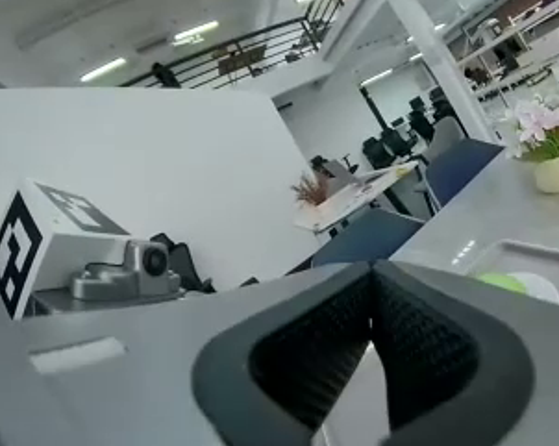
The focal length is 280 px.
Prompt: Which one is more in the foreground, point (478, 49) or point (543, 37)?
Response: Point (543, 37)

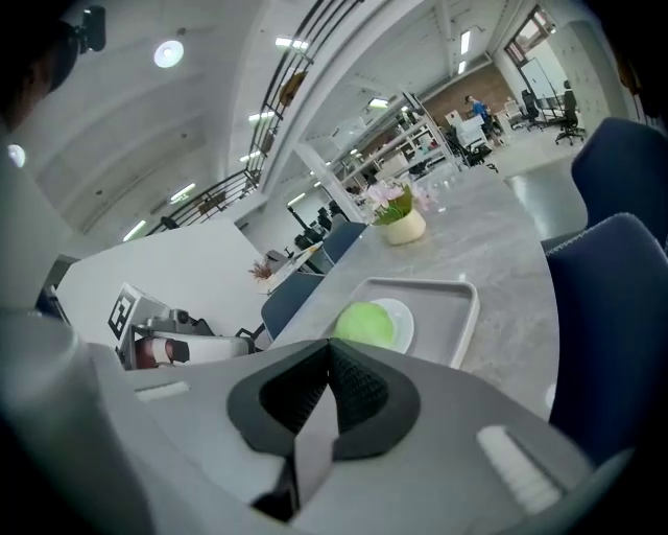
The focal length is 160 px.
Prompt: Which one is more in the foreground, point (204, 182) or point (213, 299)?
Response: Point (213, 299)

